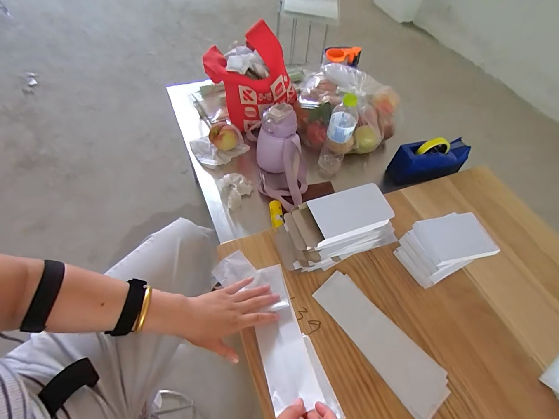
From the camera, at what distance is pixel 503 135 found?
62.26 inches

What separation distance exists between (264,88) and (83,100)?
164.5cm

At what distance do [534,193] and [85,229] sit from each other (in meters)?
2.332

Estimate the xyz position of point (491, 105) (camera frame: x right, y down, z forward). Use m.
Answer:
(1.178, -0.579, 1.541)

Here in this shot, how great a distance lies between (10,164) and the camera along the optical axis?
4.675 ft

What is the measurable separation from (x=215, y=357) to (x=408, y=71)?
2.387 m

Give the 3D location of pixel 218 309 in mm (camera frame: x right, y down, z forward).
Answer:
(-99, 163, 452)

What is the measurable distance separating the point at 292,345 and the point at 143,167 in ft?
4.077

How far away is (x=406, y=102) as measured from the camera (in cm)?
225.6

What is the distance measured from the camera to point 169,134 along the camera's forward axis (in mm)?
1642

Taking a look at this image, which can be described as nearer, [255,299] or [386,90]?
[255,299]

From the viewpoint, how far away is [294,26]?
1.554 meters

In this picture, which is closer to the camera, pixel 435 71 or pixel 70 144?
pixel 70 144

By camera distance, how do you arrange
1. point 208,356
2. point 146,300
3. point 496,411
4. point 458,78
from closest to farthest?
1. point 146,300
2. point 496,411
3. point 208,356
4. point 458,78

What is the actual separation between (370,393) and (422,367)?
10.0 cm

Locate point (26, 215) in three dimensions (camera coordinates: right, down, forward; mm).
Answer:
(-1093, 28, 1196)

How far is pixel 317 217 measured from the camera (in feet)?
1.699

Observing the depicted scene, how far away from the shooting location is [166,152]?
141.1cm

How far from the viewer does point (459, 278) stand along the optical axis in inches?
22.13

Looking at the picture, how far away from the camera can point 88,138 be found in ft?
5.051

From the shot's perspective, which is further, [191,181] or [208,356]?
[191,181]

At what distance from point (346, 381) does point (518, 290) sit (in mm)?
400

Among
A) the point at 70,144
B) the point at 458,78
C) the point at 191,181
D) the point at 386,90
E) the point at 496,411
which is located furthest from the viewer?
the point at 458,78
